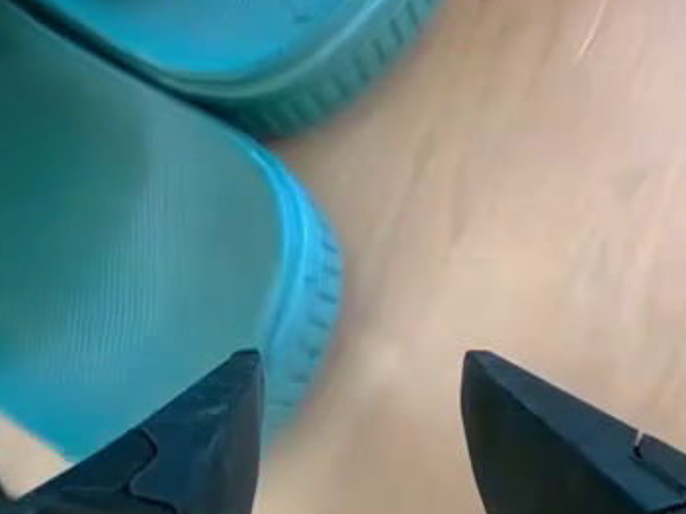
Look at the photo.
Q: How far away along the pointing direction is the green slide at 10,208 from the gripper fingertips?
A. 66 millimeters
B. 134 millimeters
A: A
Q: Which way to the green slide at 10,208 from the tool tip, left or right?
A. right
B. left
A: B
